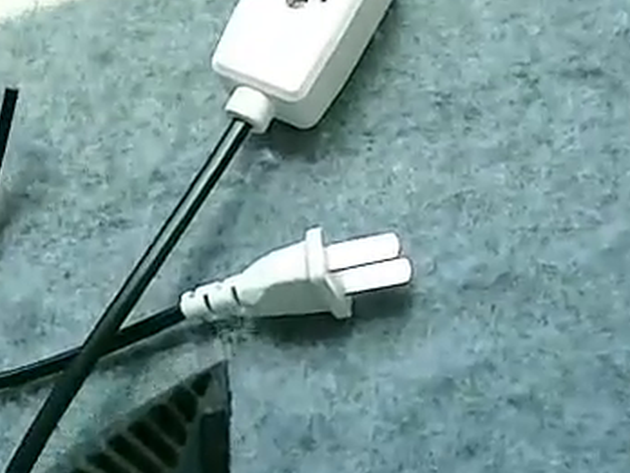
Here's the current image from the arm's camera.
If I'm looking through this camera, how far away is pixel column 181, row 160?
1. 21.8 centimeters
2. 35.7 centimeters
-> 1
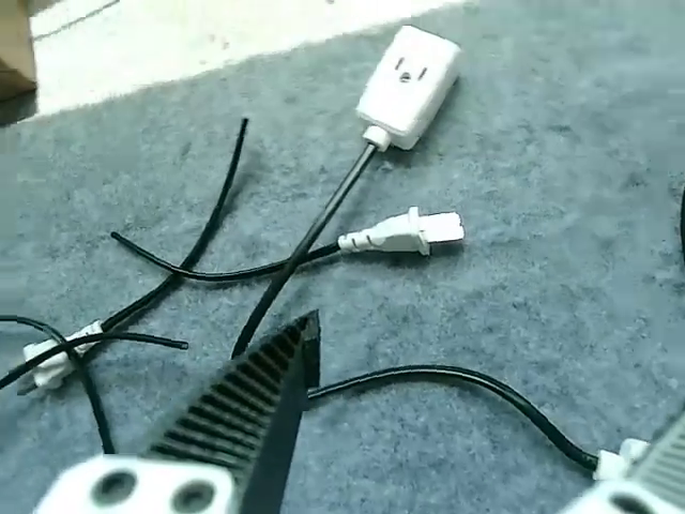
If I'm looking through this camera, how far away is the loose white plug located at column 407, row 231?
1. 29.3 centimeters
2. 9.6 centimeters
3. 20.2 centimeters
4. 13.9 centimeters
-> 3
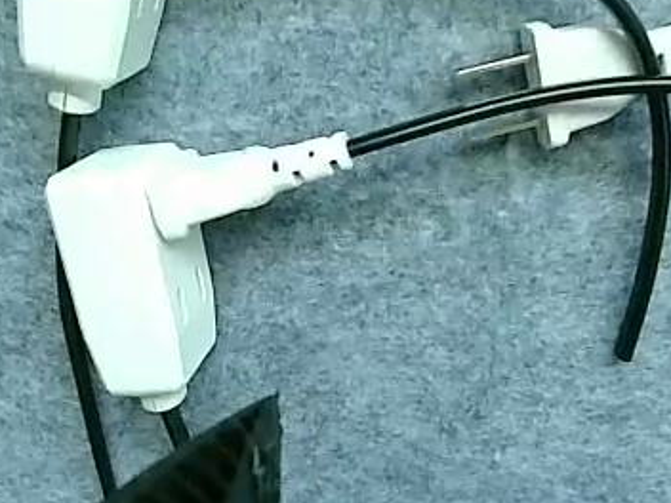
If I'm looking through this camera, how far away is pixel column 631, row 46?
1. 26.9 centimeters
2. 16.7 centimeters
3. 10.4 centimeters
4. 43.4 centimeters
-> 2
